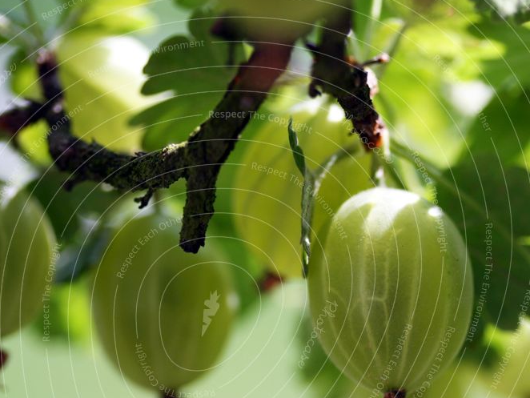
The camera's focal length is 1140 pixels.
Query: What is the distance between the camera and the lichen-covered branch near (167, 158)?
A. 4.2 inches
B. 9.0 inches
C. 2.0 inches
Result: A.
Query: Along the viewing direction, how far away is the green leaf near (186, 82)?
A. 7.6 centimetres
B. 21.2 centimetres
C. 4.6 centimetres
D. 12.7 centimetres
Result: D.
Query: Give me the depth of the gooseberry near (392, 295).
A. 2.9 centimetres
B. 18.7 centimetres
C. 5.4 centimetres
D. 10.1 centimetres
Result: D.
